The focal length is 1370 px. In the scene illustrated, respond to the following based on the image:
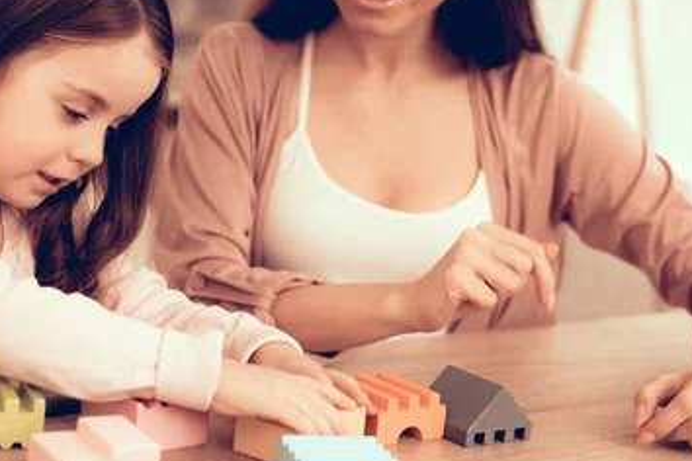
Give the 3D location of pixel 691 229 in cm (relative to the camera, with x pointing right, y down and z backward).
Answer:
(42, 0, -172)

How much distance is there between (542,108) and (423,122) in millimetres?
156

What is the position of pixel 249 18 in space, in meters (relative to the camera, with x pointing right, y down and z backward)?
(-0.13, -0.29, -1.83)

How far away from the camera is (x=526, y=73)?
1.80 metres

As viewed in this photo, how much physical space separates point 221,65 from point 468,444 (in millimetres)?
729

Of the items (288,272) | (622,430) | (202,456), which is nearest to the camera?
(202,456)

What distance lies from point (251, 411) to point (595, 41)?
3.30 metres

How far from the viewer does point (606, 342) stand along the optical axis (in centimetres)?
168

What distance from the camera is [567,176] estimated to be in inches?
71.0

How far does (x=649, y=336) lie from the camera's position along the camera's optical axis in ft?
5.68

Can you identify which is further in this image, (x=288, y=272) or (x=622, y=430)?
(x=288, y=272)

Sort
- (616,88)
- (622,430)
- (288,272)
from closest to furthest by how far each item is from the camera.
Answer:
(622,430), (288,272), (616,88)

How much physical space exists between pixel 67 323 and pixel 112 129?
15.4 inches

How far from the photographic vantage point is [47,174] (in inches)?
49.8

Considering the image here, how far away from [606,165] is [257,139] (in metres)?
0.45

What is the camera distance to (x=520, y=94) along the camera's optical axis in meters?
1.79

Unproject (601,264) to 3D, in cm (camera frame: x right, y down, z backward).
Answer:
(44, 6, -240)

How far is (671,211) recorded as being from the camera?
5.71 ft

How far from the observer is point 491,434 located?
4.03ft

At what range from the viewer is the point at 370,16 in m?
1.65

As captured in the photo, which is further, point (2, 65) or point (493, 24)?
point (493, 24)

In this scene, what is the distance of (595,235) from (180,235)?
0.56 m
